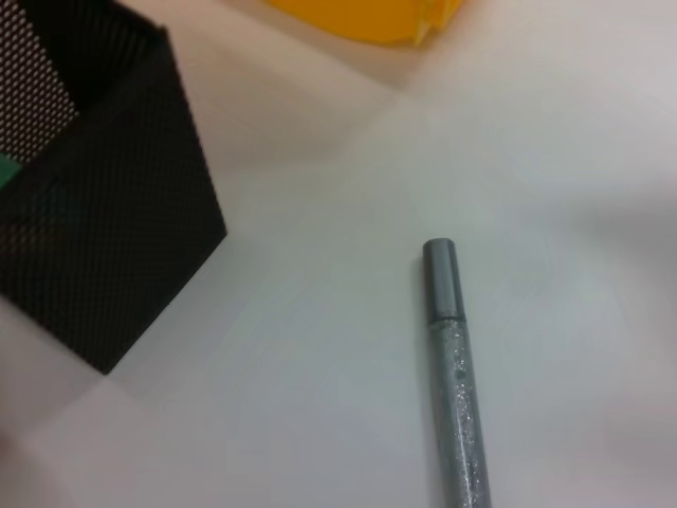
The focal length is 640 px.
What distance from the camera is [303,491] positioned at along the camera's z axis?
0.696 ft

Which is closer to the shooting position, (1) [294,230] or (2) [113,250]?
(2) [113,250]

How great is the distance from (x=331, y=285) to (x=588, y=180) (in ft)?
0.374

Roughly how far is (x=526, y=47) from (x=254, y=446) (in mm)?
212

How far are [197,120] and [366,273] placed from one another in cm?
9.9

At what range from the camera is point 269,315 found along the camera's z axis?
0.775ft

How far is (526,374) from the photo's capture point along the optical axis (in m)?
0.228

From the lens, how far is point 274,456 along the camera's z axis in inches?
8.52

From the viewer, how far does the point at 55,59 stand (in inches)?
8.42

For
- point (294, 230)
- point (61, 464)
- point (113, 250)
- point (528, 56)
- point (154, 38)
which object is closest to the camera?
point (154, 38)

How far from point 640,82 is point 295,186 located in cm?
16.3

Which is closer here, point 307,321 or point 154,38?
point 154,38

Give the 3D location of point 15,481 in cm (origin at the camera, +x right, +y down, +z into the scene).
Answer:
(-10.4, 7.4, 21.4)

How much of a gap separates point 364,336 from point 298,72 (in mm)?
127

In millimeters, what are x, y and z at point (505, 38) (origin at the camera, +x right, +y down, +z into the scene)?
(80, -101, 299)

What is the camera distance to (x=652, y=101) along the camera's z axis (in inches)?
11.27

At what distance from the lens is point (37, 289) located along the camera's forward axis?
6.54 inches

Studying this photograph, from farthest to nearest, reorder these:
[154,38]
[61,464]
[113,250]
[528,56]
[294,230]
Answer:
[528,56] → [294,230] → [61,464] → [113,250] → [154,38]

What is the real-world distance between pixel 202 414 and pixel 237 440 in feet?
0.050

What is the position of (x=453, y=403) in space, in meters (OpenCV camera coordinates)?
(0.040, 0.049, 0.215)

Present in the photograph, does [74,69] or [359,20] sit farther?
[359,20]

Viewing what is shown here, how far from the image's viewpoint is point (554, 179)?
0.263 meters

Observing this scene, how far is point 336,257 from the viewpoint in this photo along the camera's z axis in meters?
0.246
